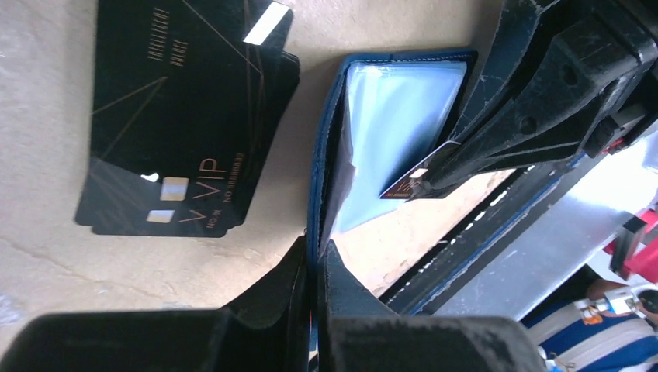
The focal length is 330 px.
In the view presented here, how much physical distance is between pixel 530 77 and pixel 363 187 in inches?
3.77

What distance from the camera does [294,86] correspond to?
0.14m

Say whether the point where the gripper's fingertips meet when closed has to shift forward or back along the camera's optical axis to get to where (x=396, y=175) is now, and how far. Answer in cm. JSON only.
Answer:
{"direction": "forward", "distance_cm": 4.8}

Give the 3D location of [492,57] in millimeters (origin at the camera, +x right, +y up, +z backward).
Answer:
(72, 60, -150)

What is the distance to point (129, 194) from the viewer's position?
0.398ft

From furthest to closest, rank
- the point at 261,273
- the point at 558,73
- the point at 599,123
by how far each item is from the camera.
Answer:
the point at 261,273, the point at 599,123, the point at 558,73

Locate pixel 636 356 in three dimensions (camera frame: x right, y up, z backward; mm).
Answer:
(736, -407, -805)

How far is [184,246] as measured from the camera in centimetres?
16.3

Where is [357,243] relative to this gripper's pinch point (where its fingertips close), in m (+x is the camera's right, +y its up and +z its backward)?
(0.025, -0.015, -0.092)

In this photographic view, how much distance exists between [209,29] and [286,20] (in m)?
0.03

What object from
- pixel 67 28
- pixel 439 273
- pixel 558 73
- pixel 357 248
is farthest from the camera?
pixel 439 273

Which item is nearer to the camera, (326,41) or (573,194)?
(326,41)

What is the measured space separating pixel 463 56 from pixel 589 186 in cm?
34.4

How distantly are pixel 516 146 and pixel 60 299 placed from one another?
231 mm

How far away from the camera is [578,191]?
0.39 metres

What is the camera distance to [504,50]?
0.14m

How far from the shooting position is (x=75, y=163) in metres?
0.12

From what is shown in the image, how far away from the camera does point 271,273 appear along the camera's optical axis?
3.86 inches

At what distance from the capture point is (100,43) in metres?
0.09

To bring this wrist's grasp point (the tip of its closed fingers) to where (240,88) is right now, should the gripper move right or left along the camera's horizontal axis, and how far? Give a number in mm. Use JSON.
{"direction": "left", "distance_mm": 25}

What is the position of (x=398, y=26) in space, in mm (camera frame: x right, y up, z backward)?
(29, 72, -148)

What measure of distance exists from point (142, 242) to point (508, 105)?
176 millimetres

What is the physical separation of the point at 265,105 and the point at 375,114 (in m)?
0.06

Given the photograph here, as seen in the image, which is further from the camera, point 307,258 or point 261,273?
point 261,273

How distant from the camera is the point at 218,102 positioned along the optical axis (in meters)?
0.12

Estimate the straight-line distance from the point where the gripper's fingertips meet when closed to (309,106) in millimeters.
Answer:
61

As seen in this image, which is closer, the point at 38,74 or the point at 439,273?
the point at 38,74
